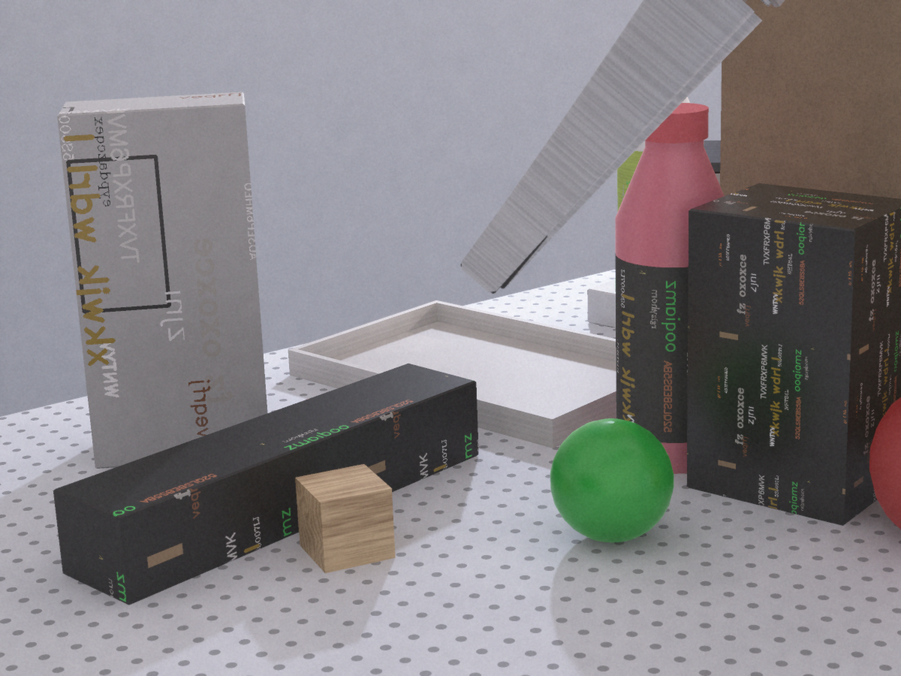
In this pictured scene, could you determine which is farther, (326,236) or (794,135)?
(326,236)

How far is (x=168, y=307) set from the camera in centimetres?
75.9

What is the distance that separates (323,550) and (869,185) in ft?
0.99

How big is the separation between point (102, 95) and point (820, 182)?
8.156 ft

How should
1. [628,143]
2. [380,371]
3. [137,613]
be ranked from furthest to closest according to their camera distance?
[380,371] > [137,613] > [628,143]

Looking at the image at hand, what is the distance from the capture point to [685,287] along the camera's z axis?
71.8 centimetres

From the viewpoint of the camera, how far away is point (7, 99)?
3.07m

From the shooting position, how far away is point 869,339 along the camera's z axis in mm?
672

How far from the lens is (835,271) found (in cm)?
65.4

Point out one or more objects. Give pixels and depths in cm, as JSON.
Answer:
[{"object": "block", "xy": [345, 517], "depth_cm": 65.5}, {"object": "tray", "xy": [489, 349], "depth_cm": 92.4}]

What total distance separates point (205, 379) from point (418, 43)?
238.2 centimetres

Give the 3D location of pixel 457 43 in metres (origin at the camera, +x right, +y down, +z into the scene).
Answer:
(0.014, -0.559, 3.085)

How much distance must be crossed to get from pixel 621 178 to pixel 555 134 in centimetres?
53.5

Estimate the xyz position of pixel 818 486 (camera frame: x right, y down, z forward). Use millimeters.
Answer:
(155, 62, 685)

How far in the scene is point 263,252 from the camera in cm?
318.5

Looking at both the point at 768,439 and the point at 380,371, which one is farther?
the point at 380,371

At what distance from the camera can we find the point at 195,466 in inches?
26.42

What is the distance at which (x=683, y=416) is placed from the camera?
28.99 inches
